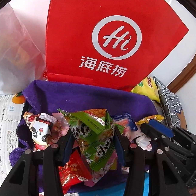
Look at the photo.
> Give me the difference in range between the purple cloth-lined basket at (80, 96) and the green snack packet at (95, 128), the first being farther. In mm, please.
129 mm
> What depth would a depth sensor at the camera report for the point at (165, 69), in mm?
371 mm
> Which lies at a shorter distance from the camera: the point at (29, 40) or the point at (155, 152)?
the point at (155, 152)
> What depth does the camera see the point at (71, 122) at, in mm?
91 mm
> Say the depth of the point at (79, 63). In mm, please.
163 mm
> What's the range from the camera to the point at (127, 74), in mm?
194 mm
